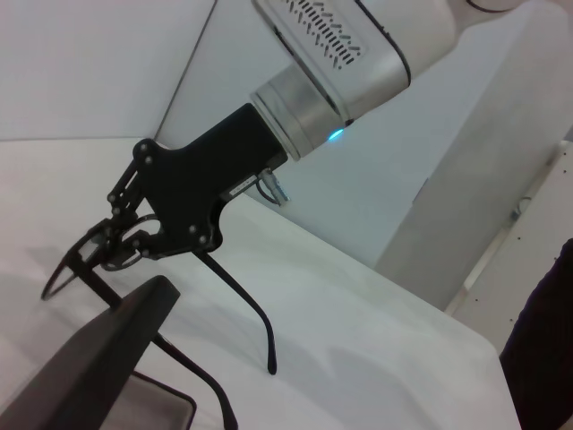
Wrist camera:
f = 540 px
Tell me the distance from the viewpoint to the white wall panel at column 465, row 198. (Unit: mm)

about 1636 mm

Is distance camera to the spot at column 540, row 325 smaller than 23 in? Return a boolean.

false

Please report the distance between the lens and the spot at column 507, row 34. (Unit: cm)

about 69.1 cm

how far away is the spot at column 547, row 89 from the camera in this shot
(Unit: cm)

about 164.6 cm

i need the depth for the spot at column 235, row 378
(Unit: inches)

about 15.4 in

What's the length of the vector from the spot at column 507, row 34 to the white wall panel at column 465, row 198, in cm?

about 99.7 cm

